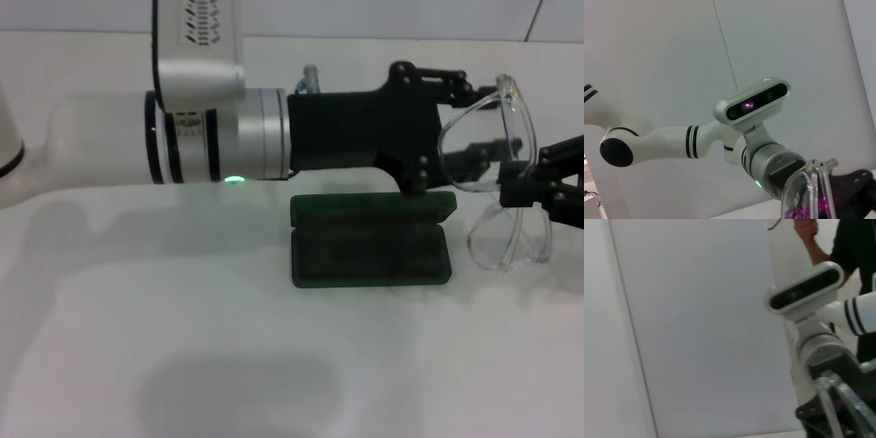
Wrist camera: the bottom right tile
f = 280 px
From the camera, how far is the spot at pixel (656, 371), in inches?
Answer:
29.7 in from the camera.
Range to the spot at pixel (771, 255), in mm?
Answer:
Estimated at 687 mm.
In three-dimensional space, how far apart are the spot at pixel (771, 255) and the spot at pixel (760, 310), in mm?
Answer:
Somewhere around 139 mm.
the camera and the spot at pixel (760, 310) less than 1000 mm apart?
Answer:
yes
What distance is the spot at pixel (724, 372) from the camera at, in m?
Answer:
Depth: 0.736 m.
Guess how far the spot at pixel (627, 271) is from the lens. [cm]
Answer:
Maybe 72.4 cm.
